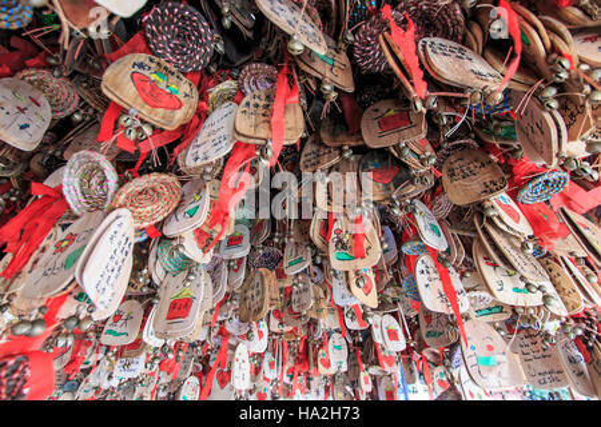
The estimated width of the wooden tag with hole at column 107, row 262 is 46 millimeters.
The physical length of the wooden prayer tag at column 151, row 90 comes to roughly 92 millimeters.
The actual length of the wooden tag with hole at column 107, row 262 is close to 93 millimeters.
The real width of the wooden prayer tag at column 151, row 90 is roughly 55 millimeters.
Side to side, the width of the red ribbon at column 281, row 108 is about 25 millimeters.
